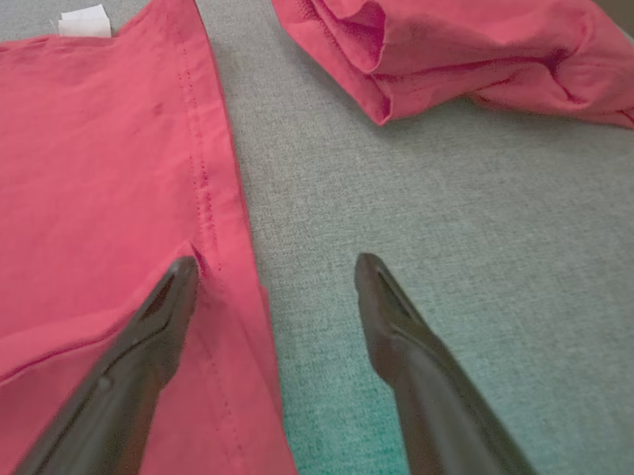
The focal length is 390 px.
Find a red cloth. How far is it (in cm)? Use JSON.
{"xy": [411, 13], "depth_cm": 14.1}
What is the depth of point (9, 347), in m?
0.11
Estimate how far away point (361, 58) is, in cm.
16.2
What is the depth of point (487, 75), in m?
0.16
